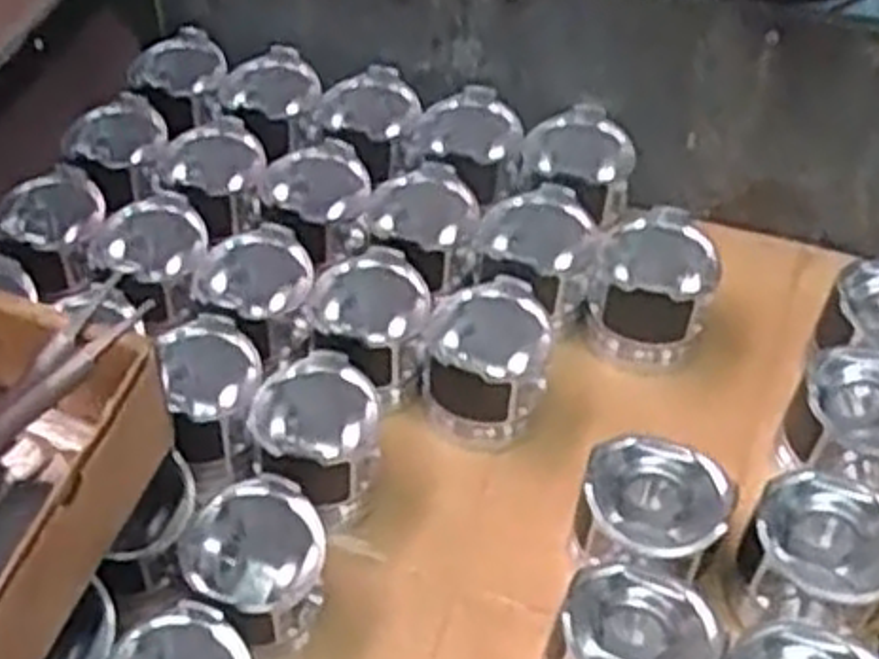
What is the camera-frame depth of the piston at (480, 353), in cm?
79.9
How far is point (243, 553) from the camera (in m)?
0.649
